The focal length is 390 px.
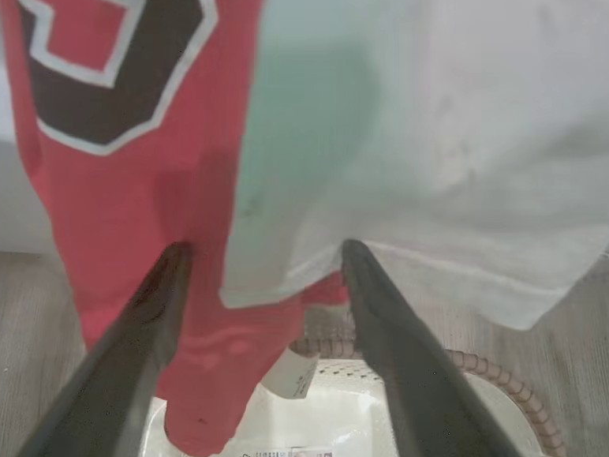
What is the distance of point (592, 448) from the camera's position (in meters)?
0.41

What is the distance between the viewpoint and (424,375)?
0.07 metres

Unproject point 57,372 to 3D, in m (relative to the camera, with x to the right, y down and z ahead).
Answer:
(-0.222, 0.131, 0.340)

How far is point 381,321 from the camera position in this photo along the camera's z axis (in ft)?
0.28

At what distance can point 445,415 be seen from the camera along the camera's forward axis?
0.218 ft

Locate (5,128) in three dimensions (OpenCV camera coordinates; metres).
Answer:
(-0.107, -0.036, 0.128)

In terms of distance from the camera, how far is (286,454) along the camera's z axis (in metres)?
0.35

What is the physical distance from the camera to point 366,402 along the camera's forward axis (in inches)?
14.69

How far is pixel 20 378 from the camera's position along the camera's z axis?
13.12 inches

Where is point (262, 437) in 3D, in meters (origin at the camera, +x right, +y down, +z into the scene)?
(-0.037, 0.183, 0.348)

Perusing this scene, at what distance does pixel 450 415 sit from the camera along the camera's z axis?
0.07 m

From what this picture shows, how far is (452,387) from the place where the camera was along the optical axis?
6.9 centimetres
